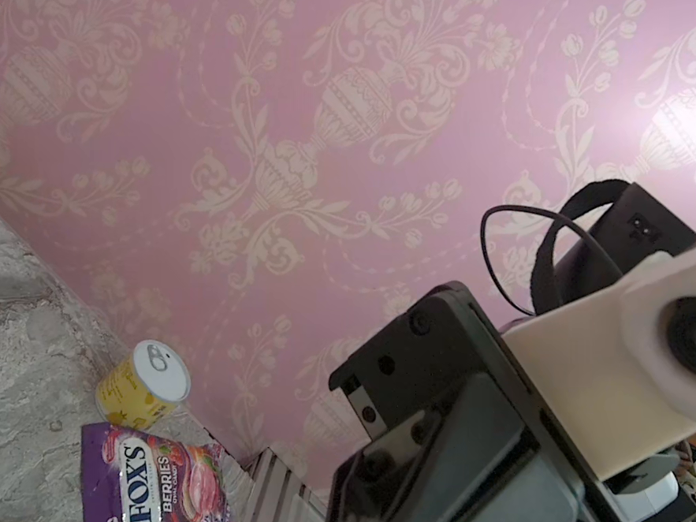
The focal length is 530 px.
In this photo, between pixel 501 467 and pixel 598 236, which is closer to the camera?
pixel 501 467

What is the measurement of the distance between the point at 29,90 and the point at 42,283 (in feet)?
0.749

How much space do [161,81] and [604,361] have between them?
619mm

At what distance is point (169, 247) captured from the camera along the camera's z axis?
699mm

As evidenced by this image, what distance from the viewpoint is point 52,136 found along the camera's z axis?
672 mm

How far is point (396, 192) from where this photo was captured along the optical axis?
26.00 inches

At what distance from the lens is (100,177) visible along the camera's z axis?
682mm

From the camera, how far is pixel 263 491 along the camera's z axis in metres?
0.699

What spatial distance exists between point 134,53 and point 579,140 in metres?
0.543

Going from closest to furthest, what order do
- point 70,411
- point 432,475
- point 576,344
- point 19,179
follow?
point 432,475 < point 576,344 < point 70,411 < point 19,179

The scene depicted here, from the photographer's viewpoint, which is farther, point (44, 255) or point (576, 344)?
point (44, 255)

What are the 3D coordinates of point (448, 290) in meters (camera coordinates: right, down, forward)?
(0.034, 0.009, 0.178)

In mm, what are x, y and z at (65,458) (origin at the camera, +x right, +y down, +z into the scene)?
(-260, 170, 502)

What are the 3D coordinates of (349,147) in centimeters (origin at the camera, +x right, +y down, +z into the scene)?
(0.3, -13.1, 65.0)

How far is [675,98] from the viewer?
1.990 ft

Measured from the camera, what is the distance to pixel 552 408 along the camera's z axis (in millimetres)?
172

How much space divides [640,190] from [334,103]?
0.472 meters

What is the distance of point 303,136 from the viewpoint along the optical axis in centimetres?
65.1

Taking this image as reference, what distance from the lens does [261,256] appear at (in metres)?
0.694

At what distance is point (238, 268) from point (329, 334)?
146 millimetres

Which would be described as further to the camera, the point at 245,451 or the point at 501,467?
the point at 245,451

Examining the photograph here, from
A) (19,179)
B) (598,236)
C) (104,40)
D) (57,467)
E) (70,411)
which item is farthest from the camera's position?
(19,179)

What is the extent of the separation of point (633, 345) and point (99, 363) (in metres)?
0.598
